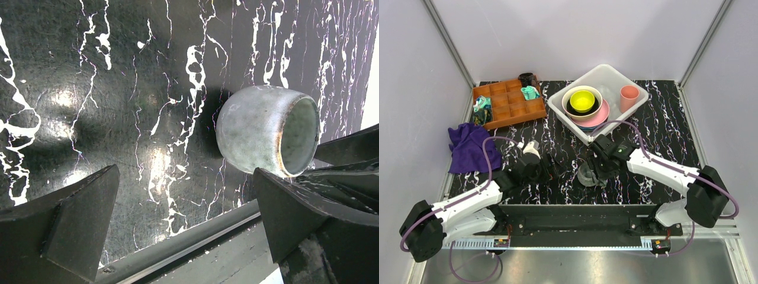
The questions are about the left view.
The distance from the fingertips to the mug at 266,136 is 8.9 cm.
